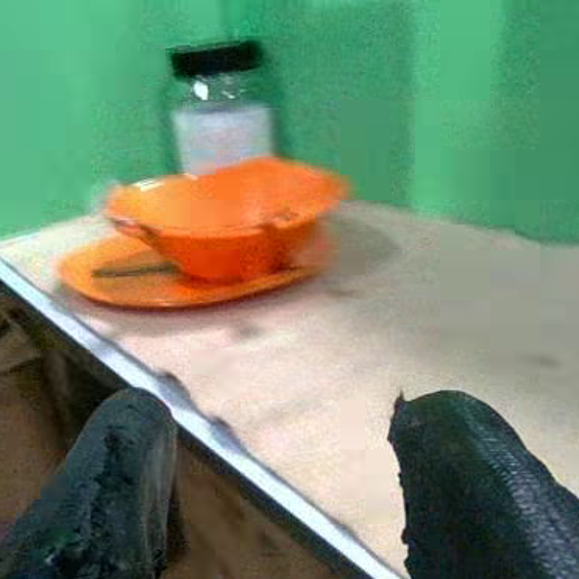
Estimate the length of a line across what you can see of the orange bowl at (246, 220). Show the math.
Actual span ≈ 13.3 cm
Edges: (144, 240), (338, 202)
Span in pixels = √((338 - 144)² + (240 - 202)²) = 198 px
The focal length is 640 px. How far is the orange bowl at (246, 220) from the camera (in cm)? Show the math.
Distance = focal length · actual span / span in pixels = 640 · 13.3 / 198 = 43.0 cm
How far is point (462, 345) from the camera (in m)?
0.353
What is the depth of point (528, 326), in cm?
36.6
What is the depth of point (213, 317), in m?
0.419
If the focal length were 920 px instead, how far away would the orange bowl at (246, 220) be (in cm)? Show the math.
Distance = focal length · actual span / span in pixels = 920 · 13.3 / 198 = 61.8 cm
